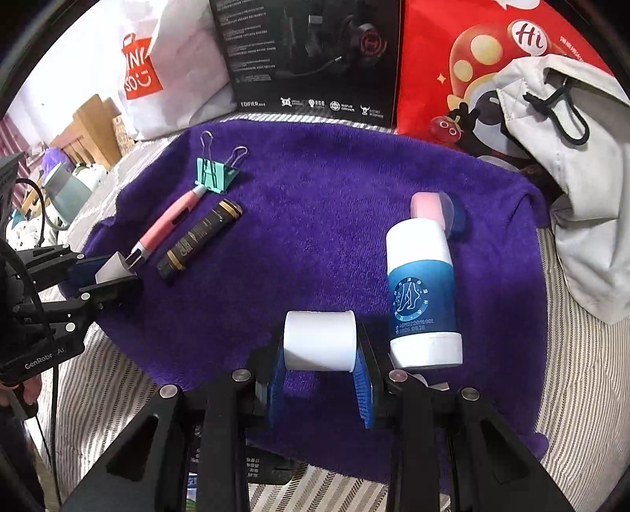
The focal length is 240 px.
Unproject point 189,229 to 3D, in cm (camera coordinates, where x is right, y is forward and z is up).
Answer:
(-10.5, 17.5, 3.1)

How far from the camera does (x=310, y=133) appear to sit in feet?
0.582

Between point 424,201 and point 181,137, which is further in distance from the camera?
point 181,137

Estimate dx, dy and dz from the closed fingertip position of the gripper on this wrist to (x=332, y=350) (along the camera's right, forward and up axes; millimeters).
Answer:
(4, -31, 1)

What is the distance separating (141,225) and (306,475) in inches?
9.26

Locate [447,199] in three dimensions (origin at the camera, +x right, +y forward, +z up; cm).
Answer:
(8.6, 14.2, 4.5)

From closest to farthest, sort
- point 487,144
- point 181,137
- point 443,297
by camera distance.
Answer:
point 443,297, point 487,144, point 181,137

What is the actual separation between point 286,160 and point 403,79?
141 mm

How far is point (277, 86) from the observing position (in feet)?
0.739

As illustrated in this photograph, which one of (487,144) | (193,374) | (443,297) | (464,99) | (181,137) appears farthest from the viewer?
(181,137)

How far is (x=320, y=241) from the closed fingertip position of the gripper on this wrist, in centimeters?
6.1

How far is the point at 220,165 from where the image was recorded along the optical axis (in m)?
0.175

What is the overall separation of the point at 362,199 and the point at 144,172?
0.682 feet

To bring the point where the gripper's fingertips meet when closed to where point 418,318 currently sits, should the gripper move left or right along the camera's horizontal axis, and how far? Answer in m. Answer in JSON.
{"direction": "right", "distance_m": 0.041}

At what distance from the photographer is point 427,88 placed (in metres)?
0.159

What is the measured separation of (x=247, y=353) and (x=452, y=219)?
0.150 m

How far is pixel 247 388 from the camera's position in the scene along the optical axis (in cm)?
7.2

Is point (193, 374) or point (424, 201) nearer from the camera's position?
point (193, 374)

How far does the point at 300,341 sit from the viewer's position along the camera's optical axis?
0.099 m

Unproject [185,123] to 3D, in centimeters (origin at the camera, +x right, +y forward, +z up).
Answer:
(-19.1, 26.0, 20.4)

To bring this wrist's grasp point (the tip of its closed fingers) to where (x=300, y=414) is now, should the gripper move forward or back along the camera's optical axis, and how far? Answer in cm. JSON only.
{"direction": "back", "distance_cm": 2.0}

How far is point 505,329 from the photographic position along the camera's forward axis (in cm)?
11.5

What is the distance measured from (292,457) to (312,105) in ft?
1.046

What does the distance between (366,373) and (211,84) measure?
14.00 inches

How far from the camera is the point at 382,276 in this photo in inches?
5.60

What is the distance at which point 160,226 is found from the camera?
168 mm

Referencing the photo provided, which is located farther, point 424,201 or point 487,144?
point 487,144
